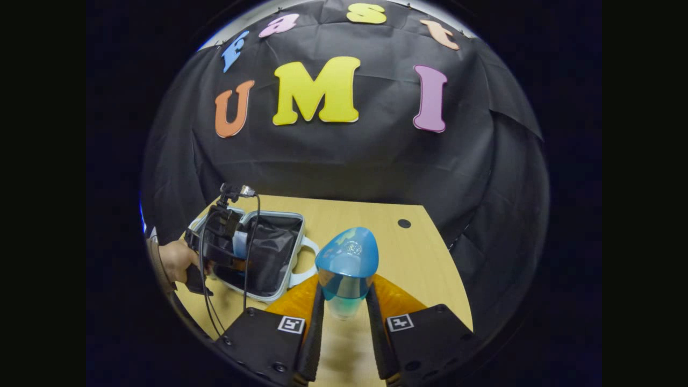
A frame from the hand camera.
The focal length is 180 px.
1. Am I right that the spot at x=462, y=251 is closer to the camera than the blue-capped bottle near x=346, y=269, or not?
No
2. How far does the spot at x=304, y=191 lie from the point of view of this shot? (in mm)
756 mm
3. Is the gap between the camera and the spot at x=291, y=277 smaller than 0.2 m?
No
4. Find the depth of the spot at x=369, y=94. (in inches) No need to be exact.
21 in
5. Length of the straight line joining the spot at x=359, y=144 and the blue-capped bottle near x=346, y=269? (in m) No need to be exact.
0.60 m
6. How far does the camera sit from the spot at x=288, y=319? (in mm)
66 mm
